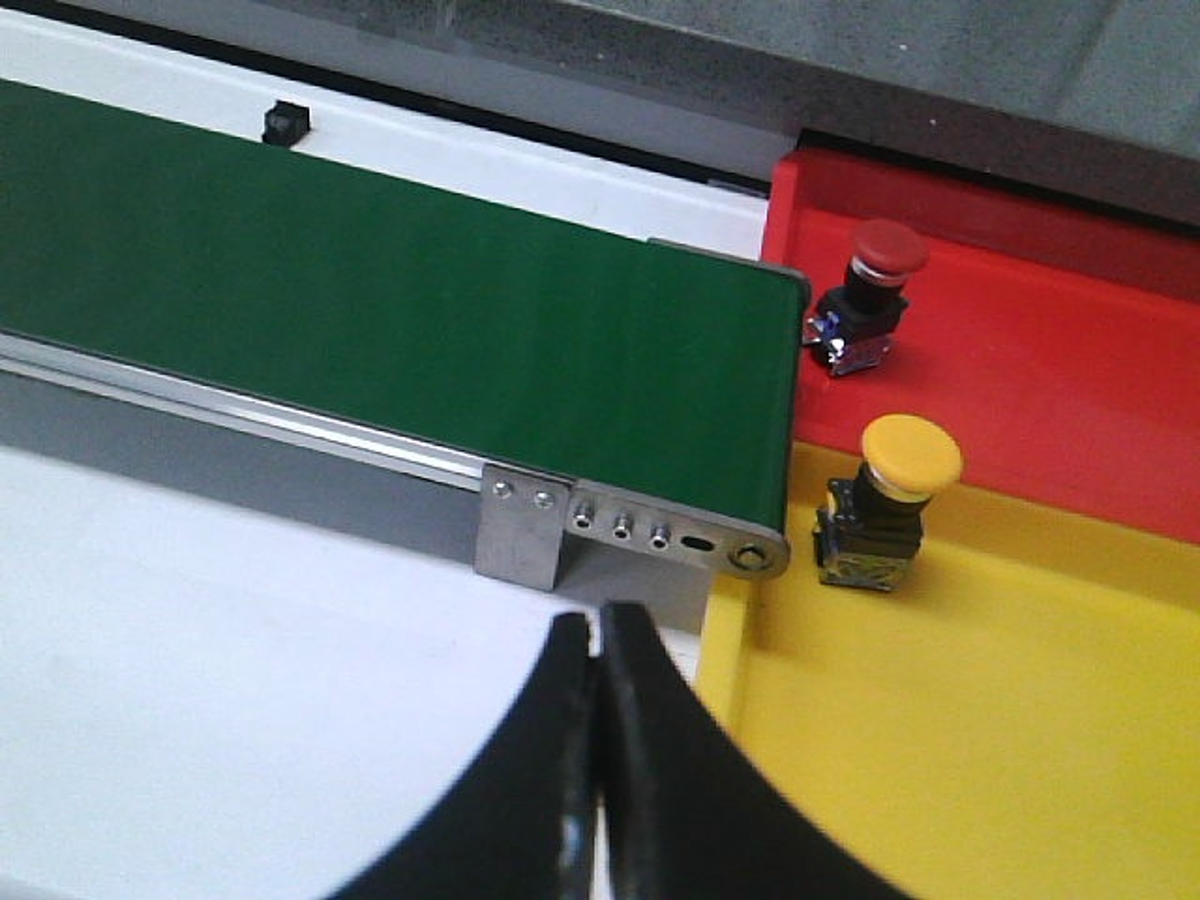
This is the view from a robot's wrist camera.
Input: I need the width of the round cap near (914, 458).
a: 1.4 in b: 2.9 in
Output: a
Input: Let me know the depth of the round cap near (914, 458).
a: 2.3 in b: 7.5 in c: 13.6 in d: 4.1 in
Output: c
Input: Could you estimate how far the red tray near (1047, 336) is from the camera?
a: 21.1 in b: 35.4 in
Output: a
